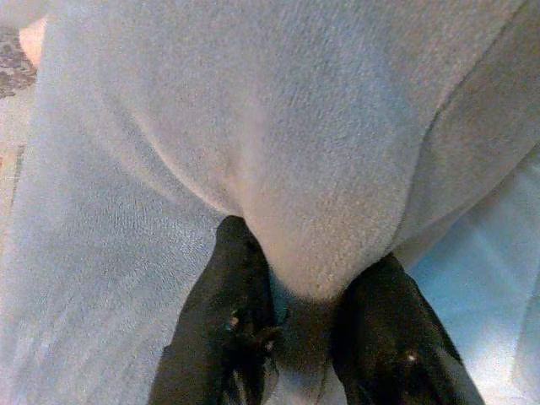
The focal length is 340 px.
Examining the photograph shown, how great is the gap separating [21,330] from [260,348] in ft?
0.44

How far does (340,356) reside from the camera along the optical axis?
0.07 metres

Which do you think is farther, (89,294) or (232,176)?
(89,294)

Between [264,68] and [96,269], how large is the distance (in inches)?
3.93

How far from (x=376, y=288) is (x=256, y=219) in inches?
1.02

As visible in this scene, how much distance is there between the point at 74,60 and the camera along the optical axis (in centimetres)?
10.9

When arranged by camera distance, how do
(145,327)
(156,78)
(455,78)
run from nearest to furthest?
1. (455,78)
2. (156,78)
3. (145,327)

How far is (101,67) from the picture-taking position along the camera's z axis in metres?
0.10

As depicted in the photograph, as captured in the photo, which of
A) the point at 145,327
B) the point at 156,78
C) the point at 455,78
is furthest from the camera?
the point at 145,327

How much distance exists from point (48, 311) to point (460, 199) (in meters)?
0.15

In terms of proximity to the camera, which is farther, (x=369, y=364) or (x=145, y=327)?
(x=145, y=327)

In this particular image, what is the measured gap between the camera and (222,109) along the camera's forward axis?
0.235ft

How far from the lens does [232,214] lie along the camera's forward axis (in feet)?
0.28

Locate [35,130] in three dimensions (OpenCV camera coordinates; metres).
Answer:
(-0.092, -0.028, 0.137)

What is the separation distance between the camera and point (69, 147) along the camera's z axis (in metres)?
0.12

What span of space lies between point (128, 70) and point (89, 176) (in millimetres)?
49

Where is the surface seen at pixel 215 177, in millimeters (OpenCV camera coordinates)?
(-13, -6, 83)

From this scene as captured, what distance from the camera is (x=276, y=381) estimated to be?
72 millimetres

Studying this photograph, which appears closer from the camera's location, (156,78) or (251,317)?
(251,317)

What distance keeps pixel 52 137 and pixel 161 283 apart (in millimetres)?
70

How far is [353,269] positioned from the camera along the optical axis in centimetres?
6.3

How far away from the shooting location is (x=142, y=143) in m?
0.10

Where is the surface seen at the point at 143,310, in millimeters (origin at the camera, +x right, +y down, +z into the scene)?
(-42, 37, 118)
